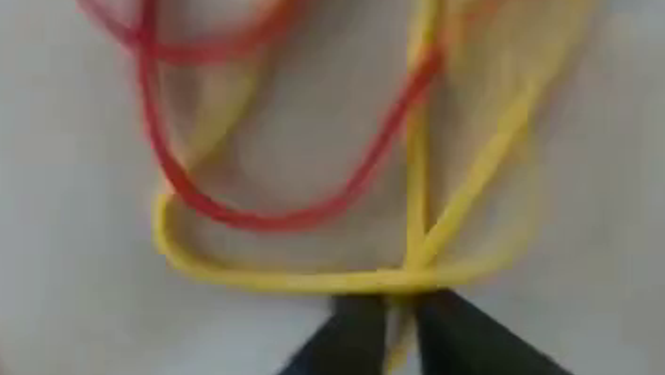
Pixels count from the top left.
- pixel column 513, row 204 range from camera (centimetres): 10.5
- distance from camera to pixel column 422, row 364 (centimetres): 9.5
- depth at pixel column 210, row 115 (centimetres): 9.1
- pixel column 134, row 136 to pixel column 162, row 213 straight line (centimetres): 1.3
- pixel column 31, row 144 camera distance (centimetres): 8.9
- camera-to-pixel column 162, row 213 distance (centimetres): 9.6
